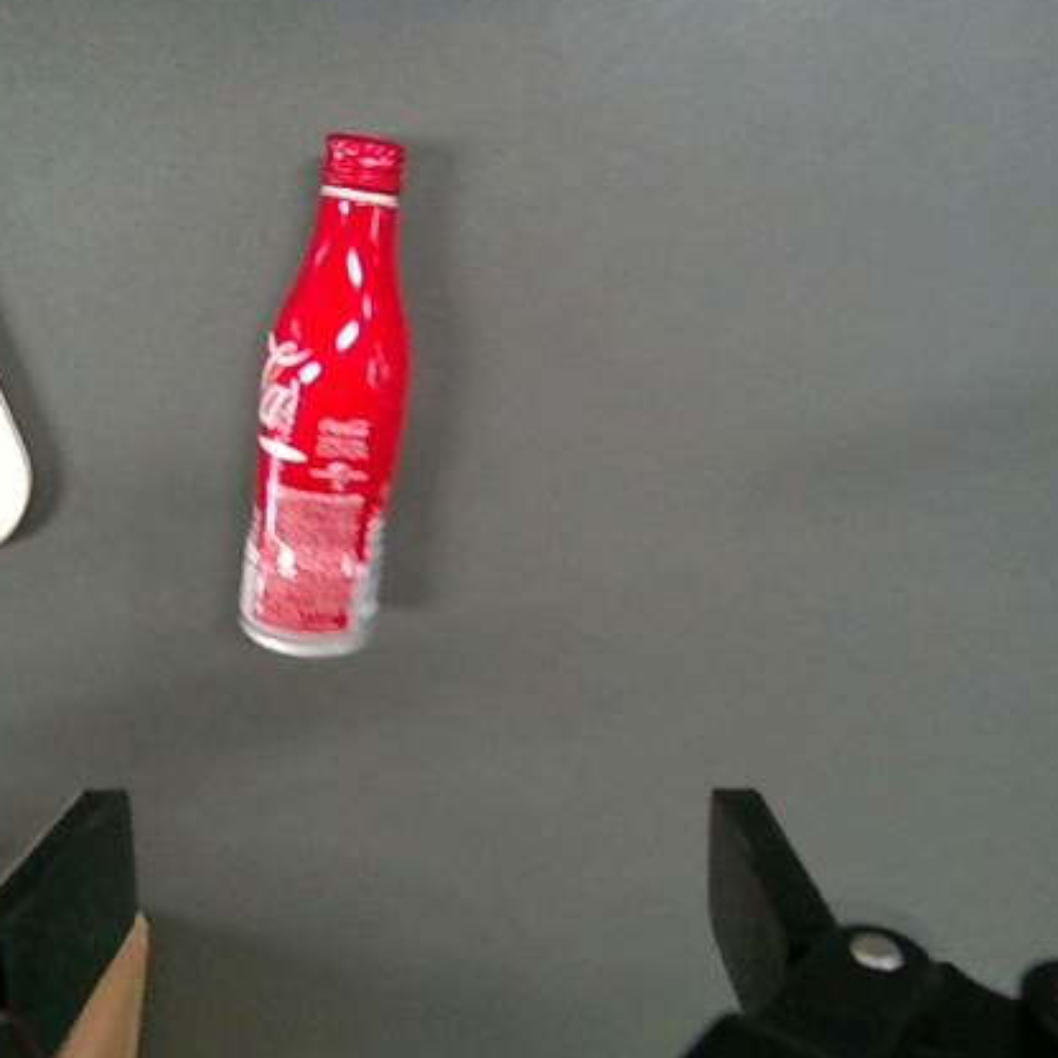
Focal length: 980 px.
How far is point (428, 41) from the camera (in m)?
0.348
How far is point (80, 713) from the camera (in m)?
0.416
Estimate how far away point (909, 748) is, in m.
0.433
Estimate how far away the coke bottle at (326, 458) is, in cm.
34.4
